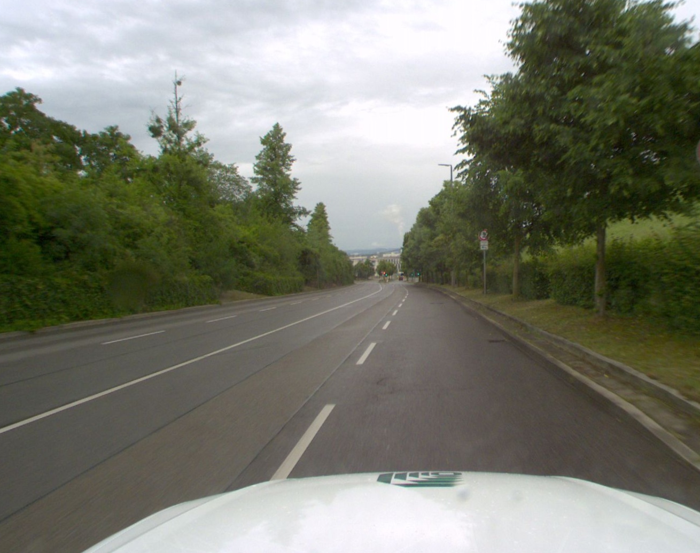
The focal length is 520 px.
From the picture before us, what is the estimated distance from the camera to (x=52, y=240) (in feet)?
63.1

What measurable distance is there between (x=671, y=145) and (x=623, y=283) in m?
3.39

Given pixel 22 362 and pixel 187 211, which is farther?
pixel 187 211

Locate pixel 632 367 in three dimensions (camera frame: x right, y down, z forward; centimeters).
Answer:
(362, 115, 621)

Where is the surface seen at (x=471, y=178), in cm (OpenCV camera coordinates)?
(466, -363, 1900)

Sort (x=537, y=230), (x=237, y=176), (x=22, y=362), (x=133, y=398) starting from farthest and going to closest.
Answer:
(x=237, y=176), (x=537, y=230), (x=22, y=362), (x=133, y=398)

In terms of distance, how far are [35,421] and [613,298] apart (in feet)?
35.6

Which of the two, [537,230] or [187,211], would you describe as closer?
[537,230]

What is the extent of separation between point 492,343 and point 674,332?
380 cm

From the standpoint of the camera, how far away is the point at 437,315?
764 inches

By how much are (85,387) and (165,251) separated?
1660 cm

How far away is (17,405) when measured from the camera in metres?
6.86

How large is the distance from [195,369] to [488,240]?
19706 millimetres

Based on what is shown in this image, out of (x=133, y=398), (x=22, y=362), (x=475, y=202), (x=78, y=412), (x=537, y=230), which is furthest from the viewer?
(x=537, y=230)

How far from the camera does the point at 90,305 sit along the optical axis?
62.8ft

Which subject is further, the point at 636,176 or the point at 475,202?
the point at 475,202

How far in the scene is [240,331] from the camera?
50.1ft

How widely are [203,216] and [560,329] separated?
94.7 ft

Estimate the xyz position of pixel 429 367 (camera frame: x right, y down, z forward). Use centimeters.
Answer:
(137, 149, 849)

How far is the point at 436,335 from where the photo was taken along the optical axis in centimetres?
1296

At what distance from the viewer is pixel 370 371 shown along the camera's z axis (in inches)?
325

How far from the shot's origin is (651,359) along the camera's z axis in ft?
20.8

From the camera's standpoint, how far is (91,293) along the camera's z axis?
19.3m
